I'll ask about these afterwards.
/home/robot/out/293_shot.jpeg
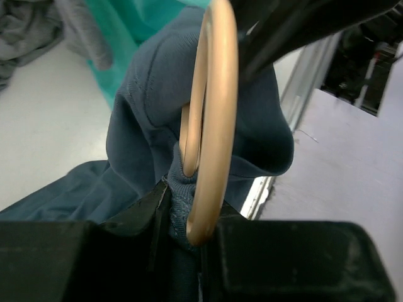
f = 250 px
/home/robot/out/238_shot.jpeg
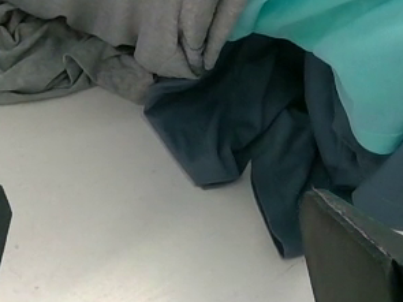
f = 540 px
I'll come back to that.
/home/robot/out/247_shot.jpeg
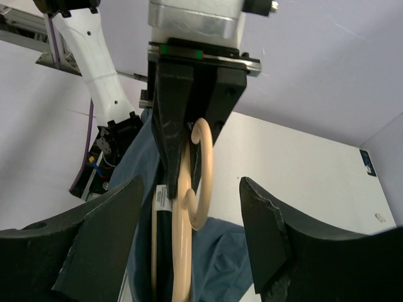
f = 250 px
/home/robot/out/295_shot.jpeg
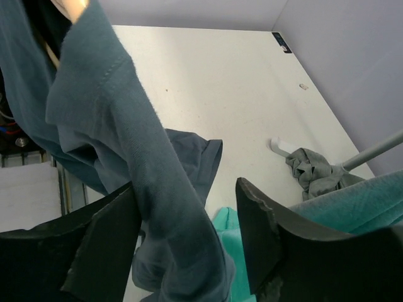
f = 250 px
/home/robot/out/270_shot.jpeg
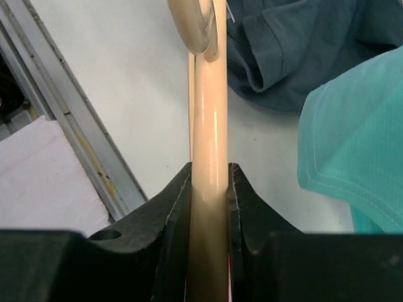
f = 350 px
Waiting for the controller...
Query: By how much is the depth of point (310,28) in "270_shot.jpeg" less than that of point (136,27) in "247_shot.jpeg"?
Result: 31.5 cm.
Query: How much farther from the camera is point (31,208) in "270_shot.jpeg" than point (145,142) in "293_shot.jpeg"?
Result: 23.3 cm.
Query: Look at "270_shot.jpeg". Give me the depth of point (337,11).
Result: 33.2 cm.
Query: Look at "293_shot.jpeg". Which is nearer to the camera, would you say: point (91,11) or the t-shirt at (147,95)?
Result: The t-shirt at (147,95).
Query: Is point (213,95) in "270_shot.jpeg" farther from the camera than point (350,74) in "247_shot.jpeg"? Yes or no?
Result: No.
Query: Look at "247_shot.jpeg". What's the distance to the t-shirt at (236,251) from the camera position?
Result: 51.1 cm.
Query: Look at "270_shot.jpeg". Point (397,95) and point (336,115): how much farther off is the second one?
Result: 3.9 cm.
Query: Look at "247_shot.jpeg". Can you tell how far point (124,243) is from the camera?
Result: 11.7 cm.
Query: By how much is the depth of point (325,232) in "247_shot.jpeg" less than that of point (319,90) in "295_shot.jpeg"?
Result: 72.4 cm.
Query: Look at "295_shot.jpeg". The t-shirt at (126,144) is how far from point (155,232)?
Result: 5.0 cm.
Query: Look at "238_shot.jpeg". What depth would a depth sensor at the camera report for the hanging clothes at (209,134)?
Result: 51.6 cm.
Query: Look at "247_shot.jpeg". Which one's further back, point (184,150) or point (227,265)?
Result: Point (227,265).
